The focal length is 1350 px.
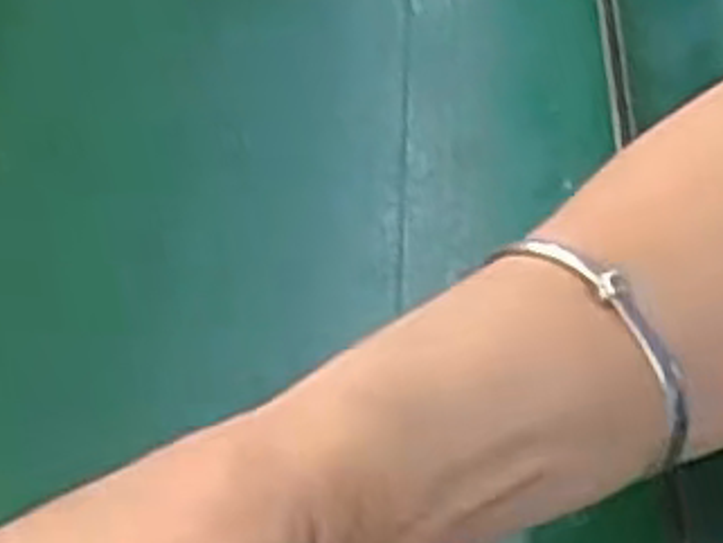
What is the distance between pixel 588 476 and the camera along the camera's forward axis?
0.931 feet

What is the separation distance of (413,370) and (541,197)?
178 millimetres

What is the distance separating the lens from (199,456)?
0.230 m

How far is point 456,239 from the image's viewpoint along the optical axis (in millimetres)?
409

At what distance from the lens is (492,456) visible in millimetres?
261

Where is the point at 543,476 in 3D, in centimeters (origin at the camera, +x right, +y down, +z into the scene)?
(3.7, 4.2, 27.3)

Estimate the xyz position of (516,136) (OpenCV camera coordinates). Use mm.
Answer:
(51, -44, 440)

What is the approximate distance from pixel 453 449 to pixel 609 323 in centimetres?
4.8

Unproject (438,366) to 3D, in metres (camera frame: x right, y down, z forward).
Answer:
(0.015, 0.018, 0.257)

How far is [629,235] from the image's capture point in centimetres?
29.7

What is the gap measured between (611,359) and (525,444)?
2.9 cm

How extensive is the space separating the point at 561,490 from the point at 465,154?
17.4cm

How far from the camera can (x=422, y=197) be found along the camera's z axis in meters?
0.419

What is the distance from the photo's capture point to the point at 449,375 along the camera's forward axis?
0.844ft

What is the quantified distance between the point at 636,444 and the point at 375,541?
2.93 inches

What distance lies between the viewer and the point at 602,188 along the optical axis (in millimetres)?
310

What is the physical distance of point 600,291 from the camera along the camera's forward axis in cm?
28.0
